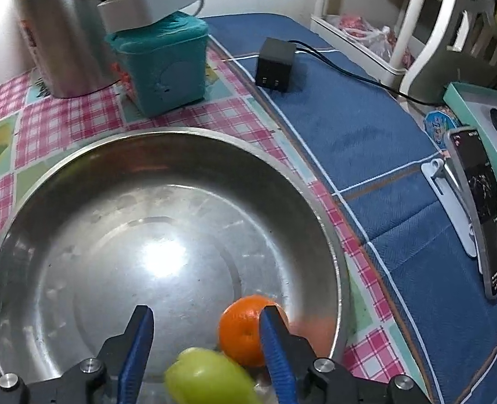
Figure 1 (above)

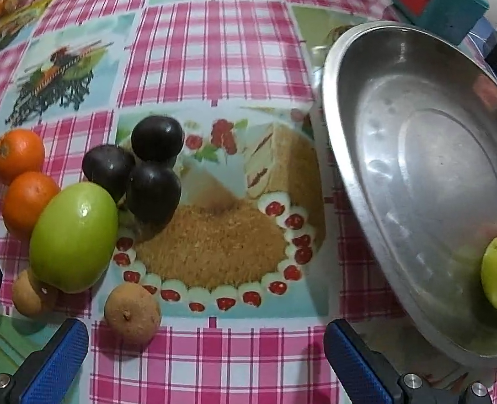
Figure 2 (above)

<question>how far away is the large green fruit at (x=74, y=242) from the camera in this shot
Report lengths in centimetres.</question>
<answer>about 9.1 centimeters</answer>
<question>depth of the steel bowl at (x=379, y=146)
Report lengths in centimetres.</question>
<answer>about 15.2 centimeters</answer>
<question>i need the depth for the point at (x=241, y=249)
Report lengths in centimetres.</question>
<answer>about 12.8 centimeters</answer>
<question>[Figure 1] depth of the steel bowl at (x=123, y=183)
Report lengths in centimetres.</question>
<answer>about 19.6 centimeters</answer>
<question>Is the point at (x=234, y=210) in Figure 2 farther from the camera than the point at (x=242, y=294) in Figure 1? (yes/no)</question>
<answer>no</answer>
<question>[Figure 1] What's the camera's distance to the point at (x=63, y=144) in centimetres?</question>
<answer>about 22.1 centimeters</answer>
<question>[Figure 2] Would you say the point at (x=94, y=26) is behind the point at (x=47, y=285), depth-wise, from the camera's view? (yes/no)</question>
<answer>yes</answer>
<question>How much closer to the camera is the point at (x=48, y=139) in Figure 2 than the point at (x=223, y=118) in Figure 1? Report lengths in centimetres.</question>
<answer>11.3 centimeters</answer>
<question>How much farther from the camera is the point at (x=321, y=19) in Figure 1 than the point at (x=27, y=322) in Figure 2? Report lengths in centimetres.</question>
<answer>35.0 centimeters</answer>
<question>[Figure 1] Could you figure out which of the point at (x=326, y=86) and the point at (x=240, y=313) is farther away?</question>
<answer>the point at (x=326, y=86)</answer>
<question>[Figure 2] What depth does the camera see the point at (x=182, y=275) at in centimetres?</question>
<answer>about 12.2 centimeters</answer>
